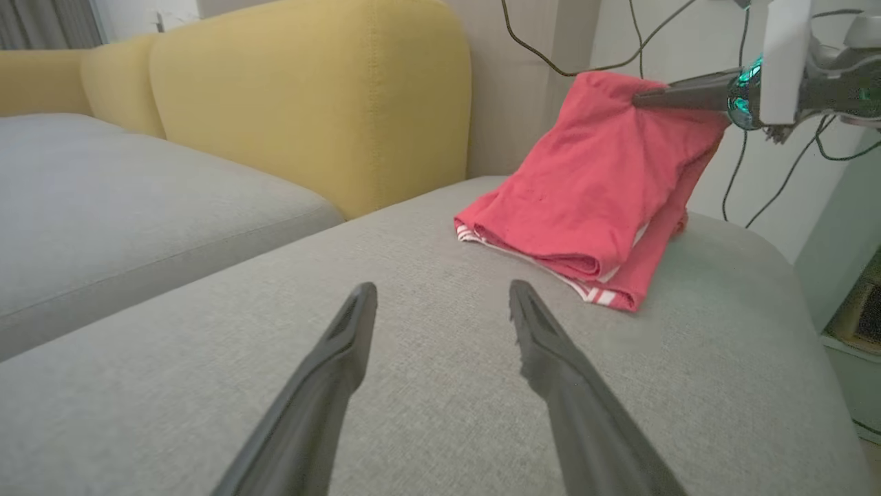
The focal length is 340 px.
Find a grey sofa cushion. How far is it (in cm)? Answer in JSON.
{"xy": [414, 414], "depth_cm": 16.5}
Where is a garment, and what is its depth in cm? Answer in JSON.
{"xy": [592, 200], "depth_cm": 29.5}
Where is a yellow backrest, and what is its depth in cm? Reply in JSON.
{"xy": [310, 104], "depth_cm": 60.8}
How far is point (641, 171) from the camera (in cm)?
28.5
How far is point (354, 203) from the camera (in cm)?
63.6
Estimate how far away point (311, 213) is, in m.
0.559
